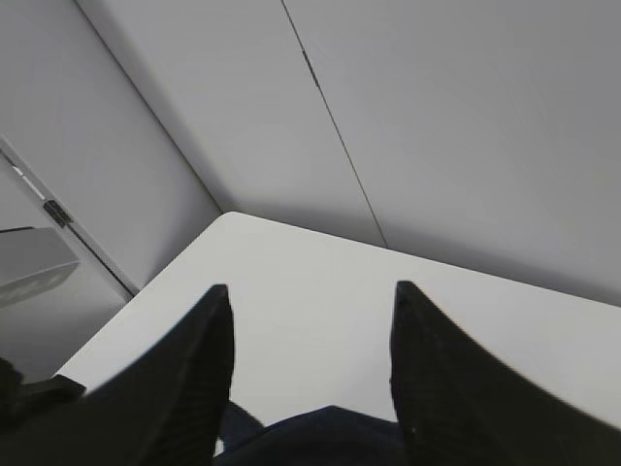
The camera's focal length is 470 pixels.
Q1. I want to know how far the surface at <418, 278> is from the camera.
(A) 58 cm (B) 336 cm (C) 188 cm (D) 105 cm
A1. (A)

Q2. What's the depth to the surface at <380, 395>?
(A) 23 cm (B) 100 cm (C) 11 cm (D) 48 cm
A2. (D)

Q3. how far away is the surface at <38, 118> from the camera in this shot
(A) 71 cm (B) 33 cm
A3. (A)

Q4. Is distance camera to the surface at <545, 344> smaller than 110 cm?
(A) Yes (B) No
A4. (A)

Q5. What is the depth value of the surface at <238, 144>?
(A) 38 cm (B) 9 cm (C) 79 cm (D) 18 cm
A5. (C)

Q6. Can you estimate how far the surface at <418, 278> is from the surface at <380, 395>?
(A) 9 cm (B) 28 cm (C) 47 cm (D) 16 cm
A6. (D)

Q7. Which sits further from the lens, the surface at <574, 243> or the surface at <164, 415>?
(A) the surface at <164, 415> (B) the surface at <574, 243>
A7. (B)

